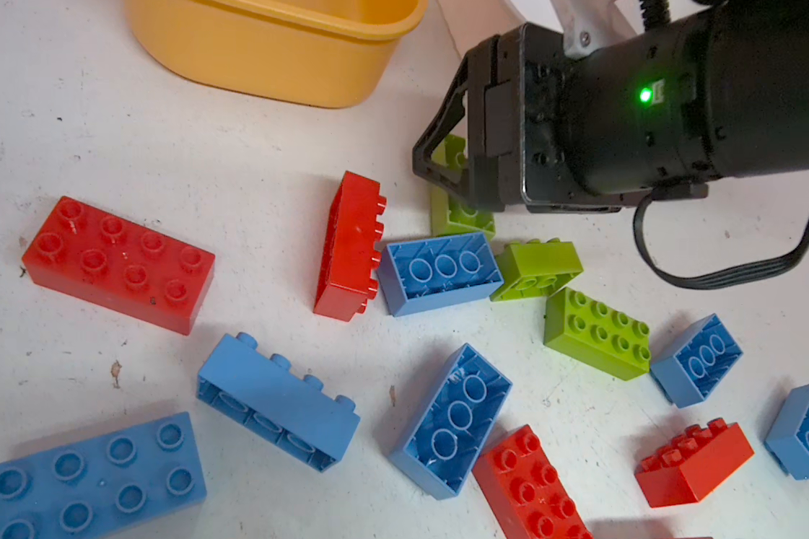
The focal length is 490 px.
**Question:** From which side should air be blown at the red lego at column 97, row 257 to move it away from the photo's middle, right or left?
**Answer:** right

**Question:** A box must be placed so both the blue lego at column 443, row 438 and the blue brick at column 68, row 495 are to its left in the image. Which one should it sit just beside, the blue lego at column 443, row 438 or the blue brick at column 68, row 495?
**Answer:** the blue lego

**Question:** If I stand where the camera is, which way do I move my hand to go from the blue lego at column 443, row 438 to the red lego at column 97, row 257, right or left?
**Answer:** left

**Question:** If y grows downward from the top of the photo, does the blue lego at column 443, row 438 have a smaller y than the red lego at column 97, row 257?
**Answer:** no

